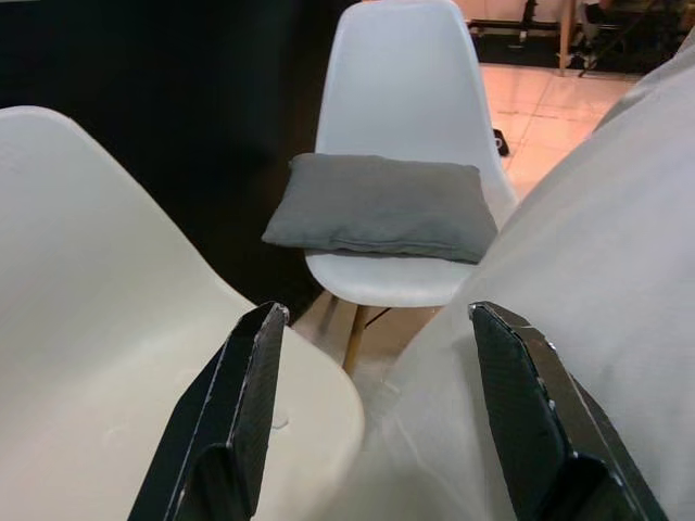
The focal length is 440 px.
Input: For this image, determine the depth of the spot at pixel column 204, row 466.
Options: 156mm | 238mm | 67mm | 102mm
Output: 67mm
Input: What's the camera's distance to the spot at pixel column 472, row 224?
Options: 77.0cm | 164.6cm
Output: 77.0cm
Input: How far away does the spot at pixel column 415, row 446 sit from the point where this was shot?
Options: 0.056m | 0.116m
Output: 0.116m
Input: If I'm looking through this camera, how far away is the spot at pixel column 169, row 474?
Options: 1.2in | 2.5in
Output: 2.5in
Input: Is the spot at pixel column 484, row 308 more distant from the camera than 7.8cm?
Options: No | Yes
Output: Yes
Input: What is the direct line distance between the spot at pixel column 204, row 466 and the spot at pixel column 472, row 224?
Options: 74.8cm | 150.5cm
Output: 74.8cm
